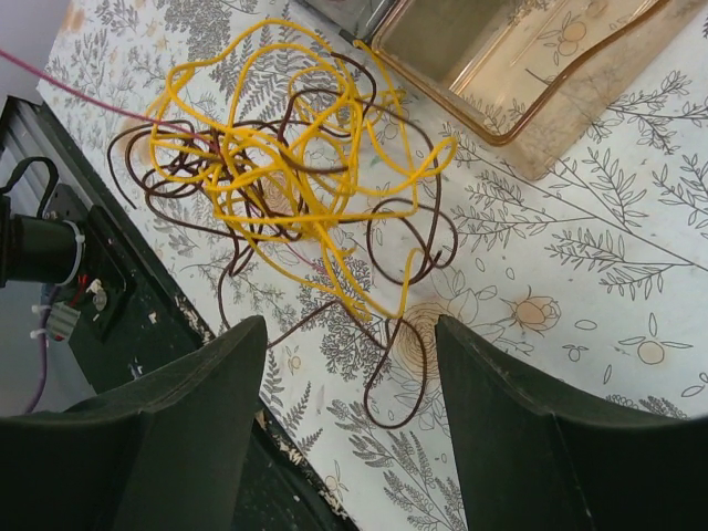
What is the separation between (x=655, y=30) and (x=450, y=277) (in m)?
0.14

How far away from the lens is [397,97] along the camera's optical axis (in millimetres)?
253

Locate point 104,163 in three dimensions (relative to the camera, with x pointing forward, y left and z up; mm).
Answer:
(437, 254, 109)

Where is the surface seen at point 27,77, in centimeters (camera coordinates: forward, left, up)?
(57.9, 44.1, 25.9)

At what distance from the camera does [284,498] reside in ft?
0.90

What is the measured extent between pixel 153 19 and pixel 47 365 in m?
0.37

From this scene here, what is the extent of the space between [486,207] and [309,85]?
154 millimetres

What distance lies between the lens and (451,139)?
23.2cm

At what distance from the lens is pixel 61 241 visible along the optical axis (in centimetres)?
40.8

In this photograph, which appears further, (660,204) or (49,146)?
(49,146)

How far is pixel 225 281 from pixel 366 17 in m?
0.20

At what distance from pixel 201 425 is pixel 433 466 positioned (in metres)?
0.16

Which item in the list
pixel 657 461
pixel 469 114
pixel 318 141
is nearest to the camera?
pixel 657 461

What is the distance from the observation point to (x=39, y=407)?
45.8 cm

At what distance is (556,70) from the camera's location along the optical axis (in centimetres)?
20.6

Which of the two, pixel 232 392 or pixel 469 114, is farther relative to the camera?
pixel 469 114

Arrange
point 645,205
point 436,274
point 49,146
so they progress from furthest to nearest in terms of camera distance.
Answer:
point 49,146
point 436,274
point 645,205

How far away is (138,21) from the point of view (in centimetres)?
42.9

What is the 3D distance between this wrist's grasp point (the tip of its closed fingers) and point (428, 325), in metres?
0.09

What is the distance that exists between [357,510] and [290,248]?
0.16 meters

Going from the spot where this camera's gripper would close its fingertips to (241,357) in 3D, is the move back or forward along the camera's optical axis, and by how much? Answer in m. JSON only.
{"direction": "back", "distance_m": 0.031}

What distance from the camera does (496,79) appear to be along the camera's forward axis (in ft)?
0.73

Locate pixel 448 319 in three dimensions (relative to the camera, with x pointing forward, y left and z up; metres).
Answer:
(0.142, -0.031, -0.016)

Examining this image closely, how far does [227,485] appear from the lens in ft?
0.35

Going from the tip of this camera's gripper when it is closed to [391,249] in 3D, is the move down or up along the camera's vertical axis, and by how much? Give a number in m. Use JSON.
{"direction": "up", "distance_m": 0.031}

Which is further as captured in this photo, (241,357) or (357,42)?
(357,42)

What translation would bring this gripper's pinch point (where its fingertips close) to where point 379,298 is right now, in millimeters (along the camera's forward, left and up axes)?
(97, -16, 3)
